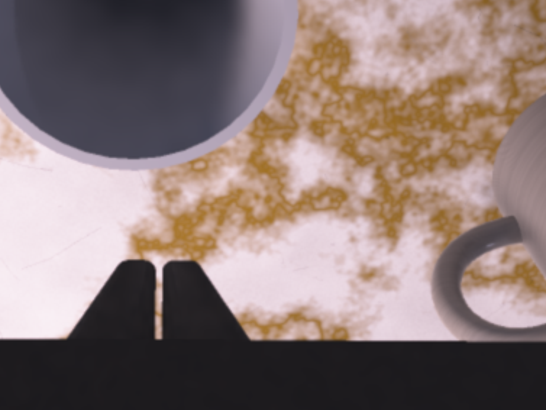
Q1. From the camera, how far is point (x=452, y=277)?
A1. About 31.1 centimetres.

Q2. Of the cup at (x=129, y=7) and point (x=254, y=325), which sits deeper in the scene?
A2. Point (x=254, y=325).

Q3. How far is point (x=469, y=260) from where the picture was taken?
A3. About 32.3 centimetres.

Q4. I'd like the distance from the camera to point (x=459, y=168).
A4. About 34.3 centimetres.

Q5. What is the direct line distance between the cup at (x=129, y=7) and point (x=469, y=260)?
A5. About 14.3 centimetres.

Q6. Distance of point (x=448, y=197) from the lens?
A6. About 34.9 centimetres.

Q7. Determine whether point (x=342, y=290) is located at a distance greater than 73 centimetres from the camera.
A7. No.

